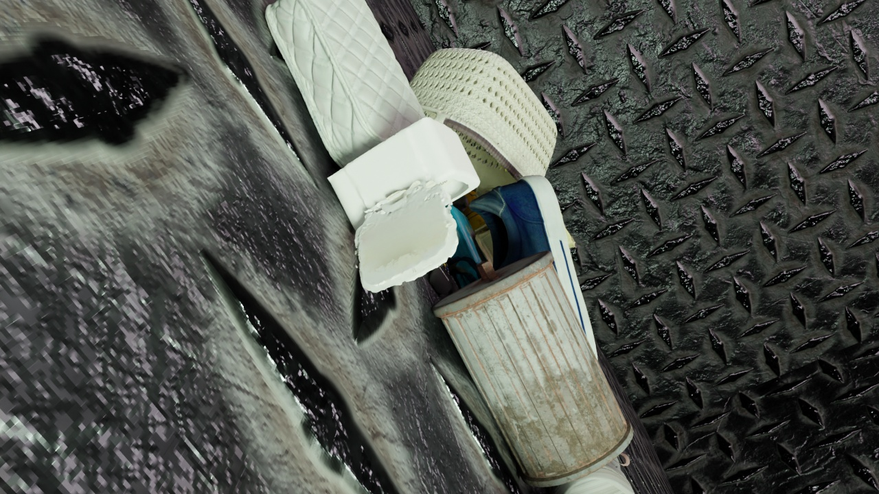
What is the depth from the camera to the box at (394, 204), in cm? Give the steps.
Opposite edges: (354, 244), (480, 179)
Physical span across the line of sight ≈ 11.6 cm
Apparent span = √((480 − 354)² + (244 − 179)²) = 142 px
Focal length ≈ 630 px
Depth = focal length × physical span ÷ apparent span = 630 × 11.6 ÷ 142 = 51.5 cm
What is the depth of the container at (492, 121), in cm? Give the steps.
Opposite edges: (445, 48), (530, 175)
Physical span across the line of sight ≈ 21.1 cm
Apparent span = √((530 − 445)² + (175 − 48)²) = 153 px
Depth = focal length × physical span ÷ apparent span = 630 × 21.1 ÷ 153 = 86.9 cm
